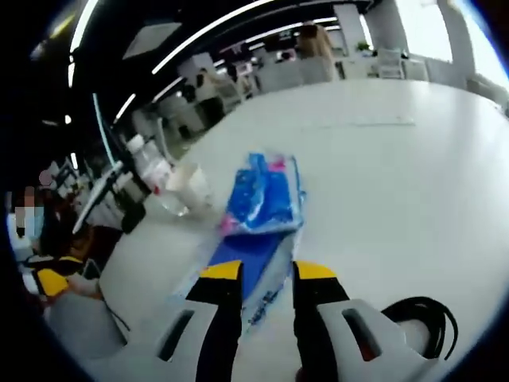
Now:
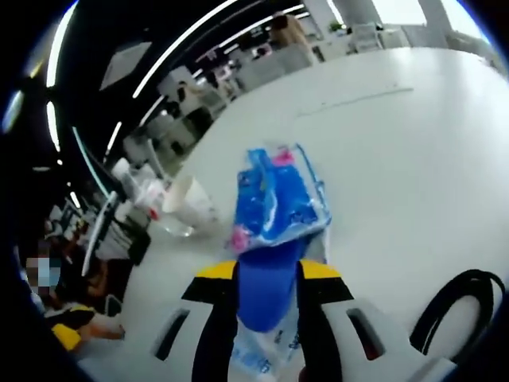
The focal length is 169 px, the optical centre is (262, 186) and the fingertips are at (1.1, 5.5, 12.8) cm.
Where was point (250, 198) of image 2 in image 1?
[242, 193]
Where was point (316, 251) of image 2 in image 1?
[286, 247]
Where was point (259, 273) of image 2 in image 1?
[237, 255]
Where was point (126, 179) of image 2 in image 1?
[138, 153]
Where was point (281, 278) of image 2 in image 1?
[254, 262]
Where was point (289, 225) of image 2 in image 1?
[269, 220]
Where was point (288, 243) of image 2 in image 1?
[264, 234]
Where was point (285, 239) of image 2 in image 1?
[262, 230]
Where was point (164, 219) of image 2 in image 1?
[165, 196]
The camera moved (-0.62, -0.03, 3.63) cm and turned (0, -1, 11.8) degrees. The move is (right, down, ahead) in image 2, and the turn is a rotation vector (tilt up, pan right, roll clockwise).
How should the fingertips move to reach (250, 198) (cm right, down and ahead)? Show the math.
In image 1: (242, 193)
Lens distortion: small
With the camera's turn undone = (242, 193) rotated by (0, 1, -11.8) degrees = (247, 197)
Shift in x = 247 - 250 = -3 px, too small to triangulate
Depth ~ 21.0 cm
Right of the camera = (x - centre x) * depth / focal length = (250 - 262) * 21.0 / 169 = -1.5 cm
Down from the camera = (y - centre y) * depth / focal length = (198 - 186) * 21.0 / 169 = 1.5 cm
Offset = (right, down, depth) - fingertips = (-1.5, 1.5, 21.0) - (1.1, 5.5, 12.8) = (-2.6, -4.0, 8.2) cm
Between the fingers? no
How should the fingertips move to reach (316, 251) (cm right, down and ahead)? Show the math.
In image 1: (286, 247)
Lens distortion: too large to triangulate
Depth ~ 14.1 cm
Right of the camera ~ 4.9 cm
Down from the camera ~ 6.0 cm
Offset = (right, down, depth) - fingertips = (4.9, 6.0, 14.1) - (1.1, 5.5, 12.8) = (3.8, 0.5, 1.3) cm
Between the fingers? maybe
